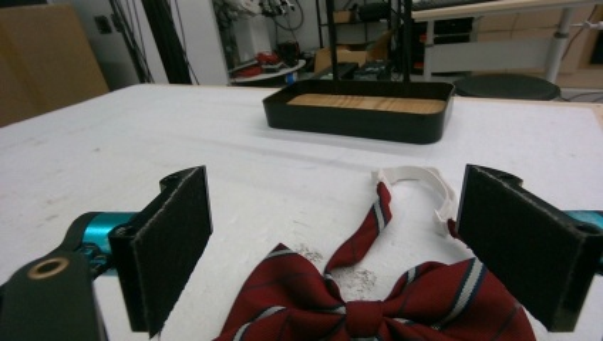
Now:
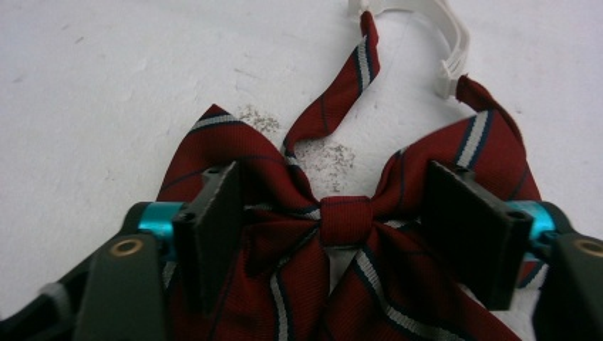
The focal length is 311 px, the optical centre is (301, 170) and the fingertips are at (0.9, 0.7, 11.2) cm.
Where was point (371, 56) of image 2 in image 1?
[384, 209]
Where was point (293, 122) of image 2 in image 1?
[332, 255]
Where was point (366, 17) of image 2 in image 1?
[380, 185]
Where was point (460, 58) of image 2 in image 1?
[449, 208]
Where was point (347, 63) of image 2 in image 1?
[368, 214]
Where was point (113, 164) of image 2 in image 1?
[210, 281]
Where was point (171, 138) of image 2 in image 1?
[249, 265]
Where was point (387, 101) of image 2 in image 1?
[401, 240]
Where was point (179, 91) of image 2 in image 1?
[256, 235]
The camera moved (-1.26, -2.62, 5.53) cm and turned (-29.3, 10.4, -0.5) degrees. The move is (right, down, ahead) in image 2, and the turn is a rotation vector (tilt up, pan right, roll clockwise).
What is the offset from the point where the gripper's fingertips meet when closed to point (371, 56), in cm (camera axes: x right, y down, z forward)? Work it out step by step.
Same point in image 1: (384, 209)
Lens distortion: small
Without the rotation = (384, 209) rotated by (29.3, -10.4, 0.5) degrees = (329, 45)
Shift in x = 329 - 371 = -42 px
Pixels from centre = 329 - 301 = 28 px
Depth = (focal length * move right - pixels from centre * move ahead) / shift = (311 * (-1.26) - 28 * 5.53) / (-42) = (-391.86 - 154.84) / (-42) = -546.7 / (-42) = 13.0 cm
Right of the camera = (x - centre x) * depth / focal length = (371 - 301) * 13.0 / 311 = 2.9 cm
Down from the camera = (y - centre y) * depth / focal length = (56 - 170) * 13.0 / 311 = -4.8 cm
Offset = (right, down, depth) - fingertips = (2.9, -4.8, 13.0) - (0.9, 0.7, 11.2) = (2.0, -5.5, 1.8) cm
Between the fingers? no
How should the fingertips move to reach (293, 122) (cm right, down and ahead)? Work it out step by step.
Same point in image 1: (332, 255)
Lens distortion: small
Without the rotation = (332, 255) rotated by (29.3, -10.4, 0.5) degrees = (274, 92)
Shift in y = 92 - 122 = -30 px
Pixels from centre = 92 - 170 = -78 px
Depth = (focal length * move down - pixels from centre * move ahead) / shift = (311 * (-2.62) - (-78) * 5.53) / (-30) = (-814.82 - (-431.34)) / (-30) = -383.48 / (-30) = 12.8 cm
Right of the camera = (x - centre x) * depth / focal length = (293 - 301) * 12.8 / 311 = -0.3 cm
Down from the camera = (y - centre y) * depth / focal length = (122 - 170) * 12.8 / 311 = -2.0 cm
Offset = (right, down, depth) - fingertips = (-0.3, -2.0, 12.8) - (0.9, 0.7, 11.2) = (-1.2, -2.7, 1.6) cm
Between the fingers? no
